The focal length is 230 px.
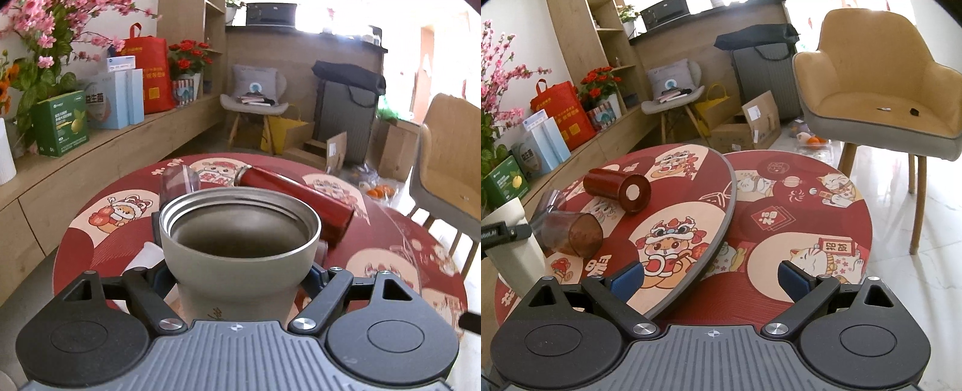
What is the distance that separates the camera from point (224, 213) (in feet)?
0.485

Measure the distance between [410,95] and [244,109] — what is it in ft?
10.991

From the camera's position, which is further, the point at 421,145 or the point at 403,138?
the point at 403,138

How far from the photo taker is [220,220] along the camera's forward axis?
5.78 inches

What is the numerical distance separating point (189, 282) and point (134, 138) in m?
0.940

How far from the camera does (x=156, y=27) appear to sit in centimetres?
126.5

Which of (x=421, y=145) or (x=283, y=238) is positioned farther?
(x=421, y=145)

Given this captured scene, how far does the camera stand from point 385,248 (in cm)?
31.0

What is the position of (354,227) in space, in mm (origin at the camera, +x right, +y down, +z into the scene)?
(198, 53, 355)

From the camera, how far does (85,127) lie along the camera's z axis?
25.22 inches

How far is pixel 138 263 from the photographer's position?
0.624ft

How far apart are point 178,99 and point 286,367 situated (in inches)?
50.99

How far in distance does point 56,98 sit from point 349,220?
813 millimetres

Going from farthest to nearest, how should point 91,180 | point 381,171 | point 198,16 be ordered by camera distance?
point 381,171 → point 198,16 → point 91,180

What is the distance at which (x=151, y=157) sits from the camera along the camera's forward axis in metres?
1.041

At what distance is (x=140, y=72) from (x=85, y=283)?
963mm

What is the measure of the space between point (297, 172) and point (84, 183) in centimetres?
68.8

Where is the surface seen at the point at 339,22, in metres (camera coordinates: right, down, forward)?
(0.838, -1.470, 1.349)

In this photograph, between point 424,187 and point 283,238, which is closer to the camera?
point 283,238

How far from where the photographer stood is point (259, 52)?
1662 mm

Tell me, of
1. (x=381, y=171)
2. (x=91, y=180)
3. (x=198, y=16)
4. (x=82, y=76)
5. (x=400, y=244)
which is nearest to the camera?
(x=400, y=244)

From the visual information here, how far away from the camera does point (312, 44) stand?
1.510m

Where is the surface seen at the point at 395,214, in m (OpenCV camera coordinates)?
(0.418, 0.048, 0.505)
